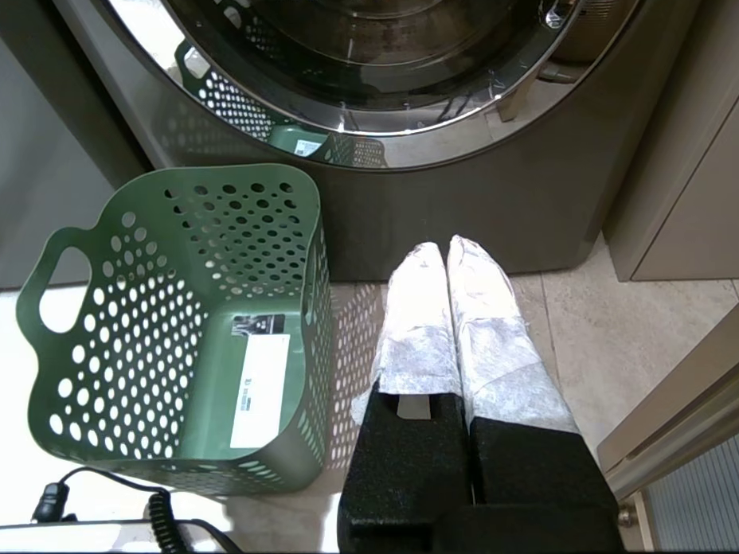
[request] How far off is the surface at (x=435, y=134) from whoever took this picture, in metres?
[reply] 0.610 m
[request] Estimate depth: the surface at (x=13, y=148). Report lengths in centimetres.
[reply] 71.9 cm
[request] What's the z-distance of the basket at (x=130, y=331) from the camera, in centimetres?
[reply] 69.9 cm
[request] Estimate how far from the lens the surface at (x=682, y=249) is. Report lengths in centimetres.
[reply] 78.1 cm
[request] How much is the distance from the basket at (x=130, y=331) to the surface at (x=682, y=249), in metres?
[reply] 0.822 m
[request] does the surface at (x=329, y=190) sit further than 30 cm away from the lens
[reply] yes
